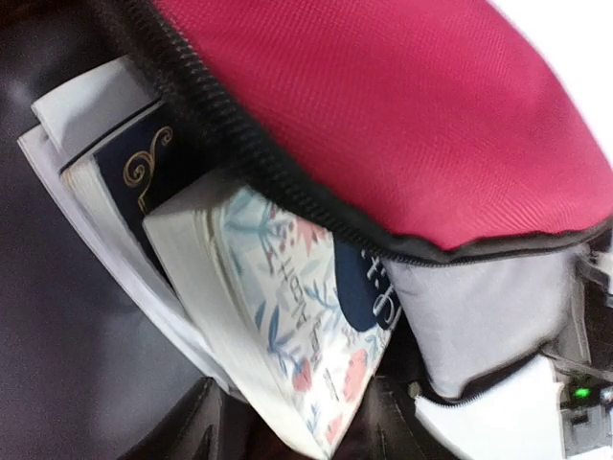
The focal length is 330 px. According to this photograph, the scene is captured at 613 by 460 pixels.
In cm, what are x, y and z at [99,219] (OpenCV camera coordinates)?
(-5.2, -0.1, 7.5)

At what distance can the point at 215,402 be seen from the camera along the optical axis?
90mm

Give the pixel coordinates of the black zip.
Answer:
[239,153]

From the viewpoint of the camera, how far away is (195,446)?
0.228 ft

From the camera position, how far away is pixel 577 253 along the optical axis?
13.8cm

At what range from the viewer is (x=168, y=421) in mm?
64

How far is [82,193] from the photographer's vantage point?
2.76 inches

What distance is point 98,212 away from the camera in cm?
7.3

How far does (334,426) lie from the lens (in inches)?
4.58

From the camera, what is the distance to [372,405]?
0.090 metres

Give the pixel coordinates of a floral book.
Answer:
(287, 326)

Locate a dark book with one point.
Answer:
(144, 168)
